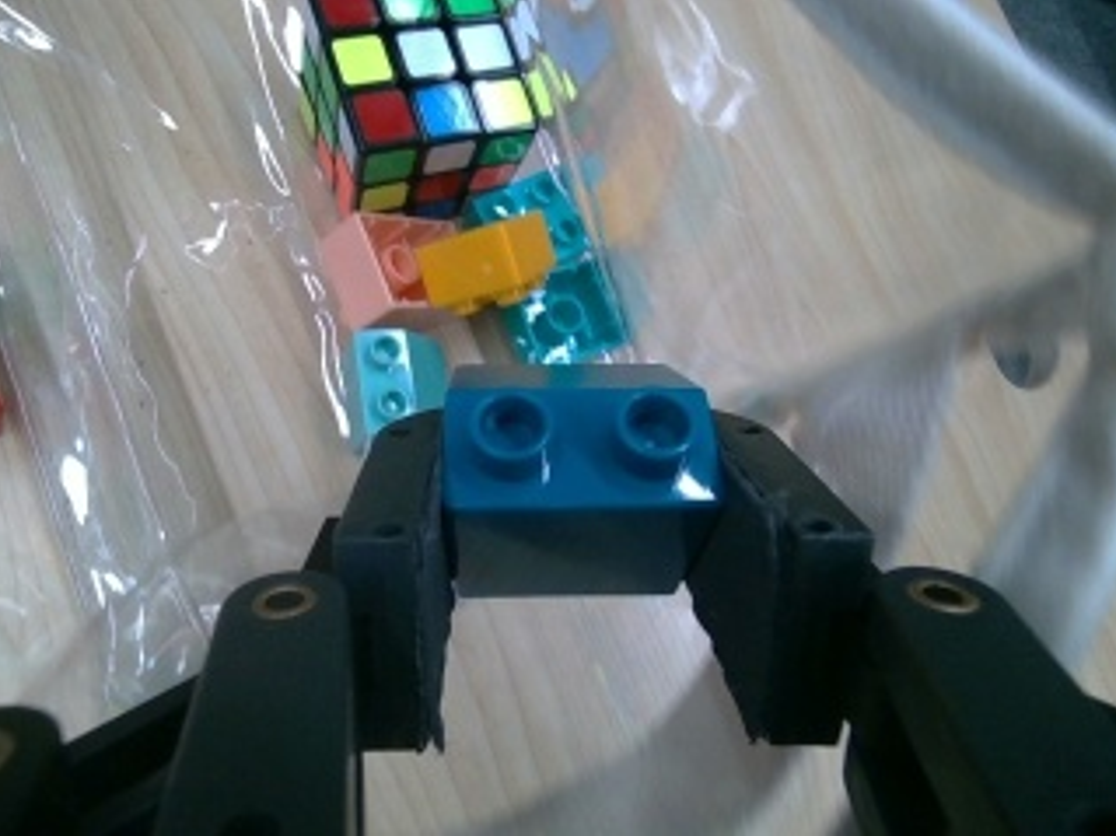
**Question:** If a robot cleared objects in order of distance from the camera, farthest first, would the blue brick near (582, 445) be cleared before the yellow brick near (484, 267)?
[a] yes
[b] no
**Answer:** b

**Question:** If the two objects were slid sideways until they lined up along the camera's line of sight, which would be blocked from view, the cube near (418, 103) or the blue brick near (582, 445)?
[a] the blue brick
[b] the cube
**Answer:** b

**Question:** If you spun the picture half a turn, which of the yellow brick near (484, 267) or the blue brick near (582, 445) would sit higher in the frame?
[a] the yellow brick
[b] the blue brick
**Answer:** b

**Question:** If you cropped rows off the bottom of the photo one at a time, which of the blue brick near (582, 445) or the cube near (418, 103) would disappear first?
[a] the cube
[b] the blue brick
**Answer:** b

